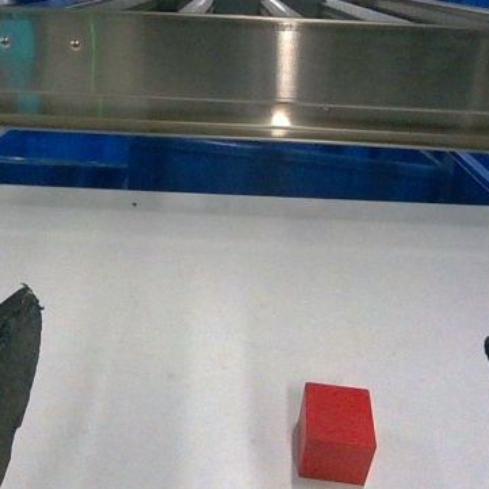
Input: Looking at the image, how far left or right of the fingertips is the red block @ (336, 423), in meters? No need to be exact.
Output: right: 0.05 meters
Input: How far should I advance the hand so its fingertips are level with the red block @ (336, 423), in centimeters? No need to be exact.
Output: 11 centimeters
